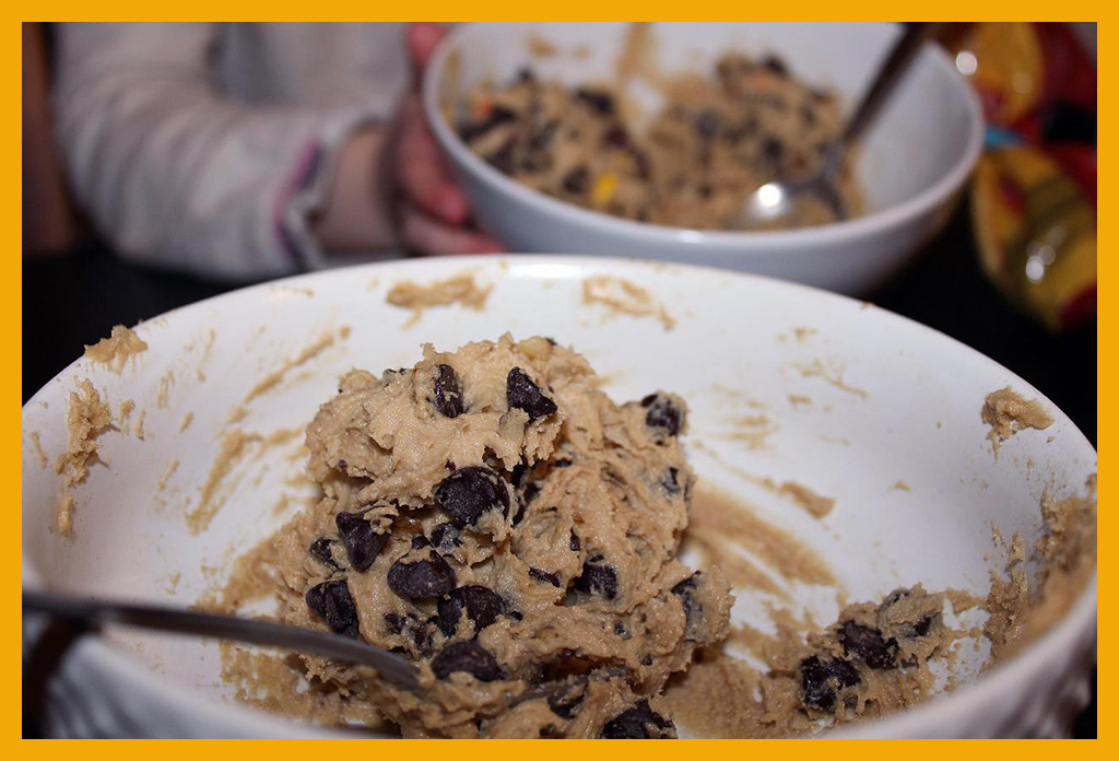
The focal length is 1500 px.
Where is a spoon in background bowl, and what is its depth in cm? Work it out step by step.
Pixel: (838, 149)
Edges: (766, 225), (937, 24)
Size in the image = √((937 − 766)² + (225 − 24)²) = 264 px
True size ≈ 8.8 cm
Depth = focal length × true size ÷ size in the image = 1500 × 8.8 ÷ 264 = 50.0 cm
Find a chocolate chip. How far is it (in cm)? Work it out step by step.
Pixel: (471, 493)
Edges: (435, 502), (507, 487)
Size in the image = √((507 − 435)² + (502 − 487)²) = 74 px
True size ≈ 1.5 cm
Depth = focal length × true size ÷ size in the image = 1500 × 1.5 ÷ 74 = 30.4 cm
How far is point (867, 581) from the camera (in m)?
0.35
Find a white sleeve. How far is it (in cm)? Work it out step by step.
Pixel: (189, 153)
Edges: (57, 59), (321, 252)
Size in the image = √((321 − 57)² + (252 − 59)²) = 327 px
True size ≈ 12.4 cm
Depth = focal length × true size ÷ size in the image = 1500 × 12.4 ÷ 327 = 56.9 cm
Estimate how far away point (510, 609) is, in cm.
31.4
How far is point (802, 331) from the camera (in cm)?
35.1
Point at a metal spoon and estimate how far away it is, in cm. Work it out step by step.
Pixel: (228, 630)
Edges: (24, 597), (416, 670)
Size in the image = √((416 − 24)² + (670 − 597)²) = 399 px
True size ≈ 6.9 cm
Depth = focal length × true size ÷ size in the image = 1500 × 6.9 ÷ 399 = 25.9 cm
